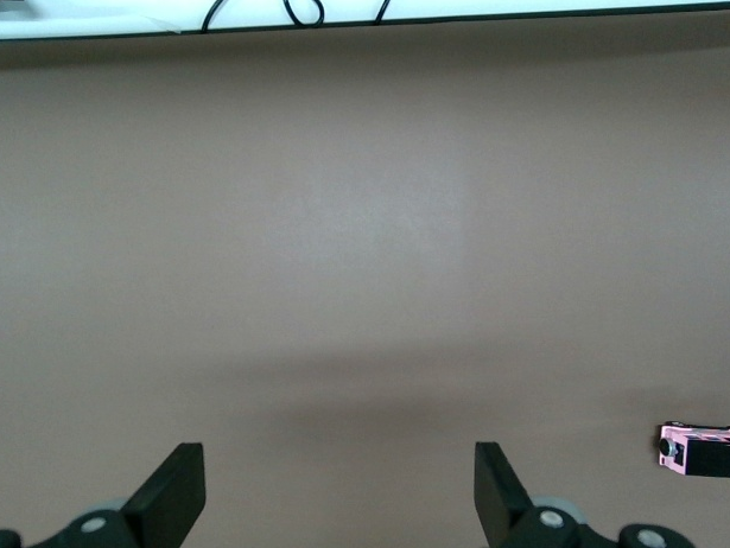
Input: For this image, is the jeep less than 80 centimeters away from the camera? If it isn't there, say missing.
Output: yes
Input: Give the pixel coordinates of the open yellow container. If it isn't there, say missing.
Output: missing
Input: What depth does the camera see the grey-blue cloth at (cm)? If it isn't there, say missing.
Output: missing
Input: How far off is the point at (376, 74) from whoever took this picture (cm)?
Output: 58.4 centimeters
